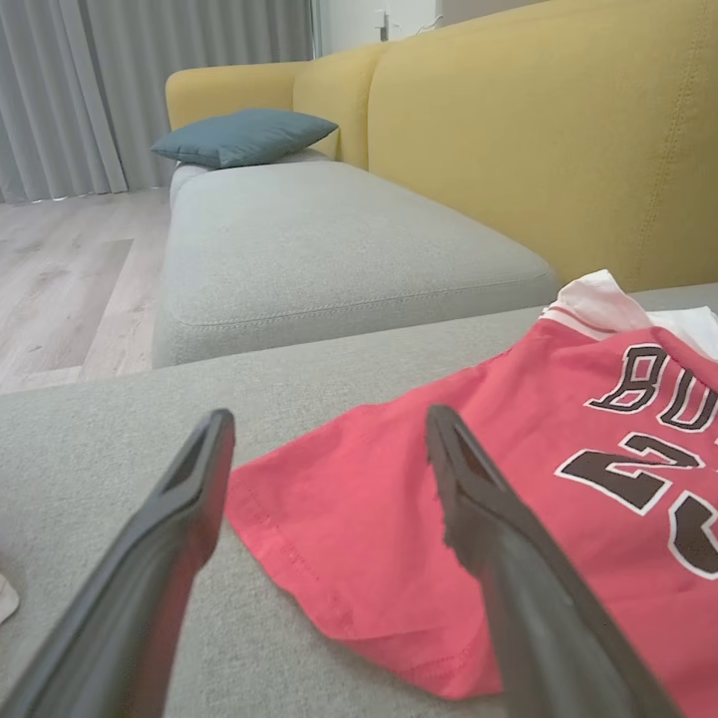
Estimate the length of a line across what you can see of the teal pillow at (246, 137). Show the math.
Physical size ≈ 66.9 cm
Edge pixels: (151, 148), (338, 127)
Apparent size = √((338 − 151)² + (148 − 127)²) = 188 px
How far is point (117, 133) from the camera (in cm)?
323.4
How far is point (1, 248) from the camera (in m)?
2.263
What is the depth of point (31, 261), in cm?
203.1
